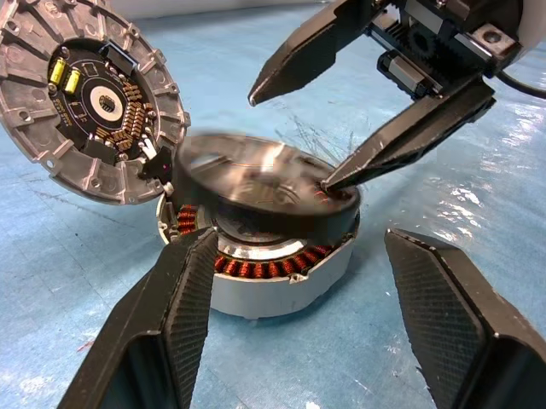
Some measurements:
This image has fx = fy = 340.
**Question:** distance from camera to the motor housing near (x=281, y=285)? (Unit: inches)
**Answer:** 5.0 inches

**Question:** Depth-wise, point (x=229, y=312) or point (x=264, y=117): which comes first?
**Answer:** point (x=229, y=312)

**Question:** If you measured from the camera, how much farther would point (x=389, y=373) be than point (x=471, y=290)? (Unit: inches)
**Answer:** 2.6 inches

